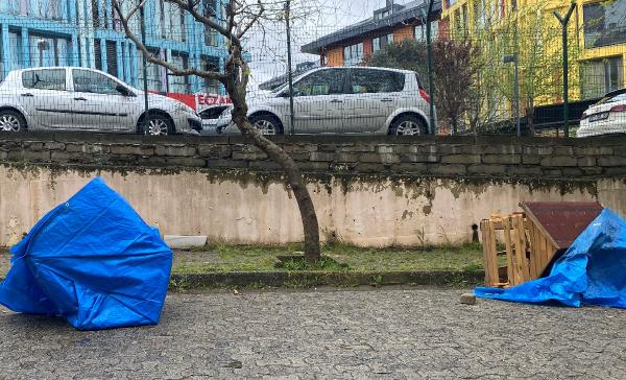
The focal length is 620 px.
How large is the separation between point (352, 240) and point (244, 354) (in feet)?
18.2

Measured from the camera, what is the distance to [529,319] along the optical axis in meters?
5.64

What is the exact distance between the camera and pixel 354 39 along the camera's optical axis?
11148 mm

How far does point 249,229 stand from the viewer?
32.3ft

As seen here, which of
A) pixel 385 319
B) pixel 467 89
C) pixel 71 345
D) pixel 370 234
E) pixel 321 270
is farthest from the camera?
pixel 467 89

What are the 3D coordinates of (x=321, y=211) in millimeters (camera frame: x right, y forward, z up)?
(142, 9977, -342)

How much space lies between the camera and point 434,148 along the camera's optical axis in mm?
10195

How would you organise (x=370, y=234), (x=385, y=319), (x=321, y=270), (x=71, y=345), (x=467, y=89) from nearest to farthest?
(x=71, y=345), (x=385, y=319), (x=321, y=270), (x=370, y=234), (x=467, y=89)

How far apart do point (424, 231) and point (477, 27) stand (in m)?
6.20

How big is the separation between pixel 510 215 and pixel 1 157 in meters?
7.52

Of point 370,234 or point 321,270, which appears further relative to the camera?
point 370,234

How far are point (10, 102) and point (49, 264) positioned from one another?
653 centimetres

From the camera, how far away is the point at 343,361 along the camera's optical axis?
14.4 feet

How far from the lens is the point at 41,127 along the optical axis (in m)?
10.6

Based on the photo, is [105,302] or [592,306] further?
[592,306]

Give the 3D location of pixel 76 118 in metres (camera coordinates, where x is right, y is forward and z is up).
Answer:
(-4.06, 10.71, 1.23)

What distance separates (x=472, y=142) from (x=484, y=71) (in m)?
2.84

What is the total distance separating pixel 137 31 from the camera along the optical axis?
10.3 meters

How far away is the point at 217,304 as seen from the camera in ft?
20.7

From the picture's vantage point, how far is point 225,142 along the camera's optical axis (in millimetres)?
10094

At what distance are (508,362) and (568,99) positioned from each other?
313 inches

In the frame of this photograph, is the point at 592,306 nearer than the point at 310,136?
Yes

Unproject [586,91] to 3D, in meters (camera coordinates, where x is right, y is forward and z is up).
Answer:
(5.07, 11.53, 1.82)
